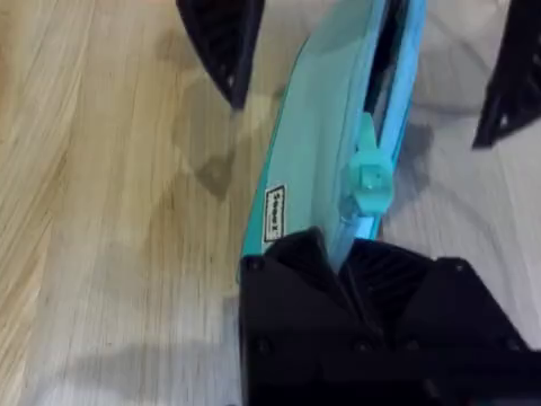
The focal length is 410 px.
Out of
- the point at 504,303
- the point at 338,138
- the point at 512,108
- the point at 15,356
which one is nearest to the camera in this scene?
the point at 512,108

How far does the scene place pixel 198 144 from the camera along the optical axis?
11.91 inches

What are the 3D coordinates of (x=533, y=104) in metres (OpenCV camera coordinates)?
(0.089, -0.034, 0.149)

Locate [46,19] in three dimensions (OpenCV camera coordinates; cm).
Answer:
(-19.1, -15.7, 33.9)

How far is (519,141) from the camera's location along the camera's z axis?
320 mm

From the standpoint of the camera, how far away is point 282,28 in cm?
34.7

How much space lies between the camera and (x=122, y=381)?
24.0cm

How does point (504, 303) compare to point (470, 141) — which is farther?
point (470, 141)

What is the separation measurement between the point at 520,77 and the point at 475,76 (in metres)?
0.212

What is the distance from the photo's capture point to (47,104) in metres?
0.308

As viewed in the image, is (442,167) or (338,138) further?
(442,167)

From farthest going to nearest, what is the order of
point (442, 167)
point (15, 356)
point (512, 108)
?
point (442, 167) → point (15, 356) → point (512, 108)

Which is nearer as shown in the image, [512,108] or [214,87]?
[512,108]

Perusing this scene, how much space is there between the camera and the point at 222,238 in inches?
10.92

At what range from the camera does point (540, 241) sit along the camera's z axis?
291 millimetres

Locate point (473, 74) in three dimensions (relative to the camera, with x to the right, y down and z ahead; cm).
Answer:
(15.9, -10.1, 34.1)

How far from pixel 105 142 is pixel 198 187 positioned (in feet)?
0.264

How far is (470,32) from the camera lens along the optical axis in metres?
0.356

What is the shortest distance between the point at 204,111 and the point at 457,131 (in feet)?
0.623

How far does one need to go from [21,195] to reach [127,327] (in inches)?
4.89

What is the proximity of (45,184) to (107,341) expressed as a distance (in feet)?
0.399

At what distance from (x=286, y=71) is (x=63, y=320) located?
0.800 ft

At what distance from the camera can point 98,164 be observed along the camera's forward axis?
0.958ft
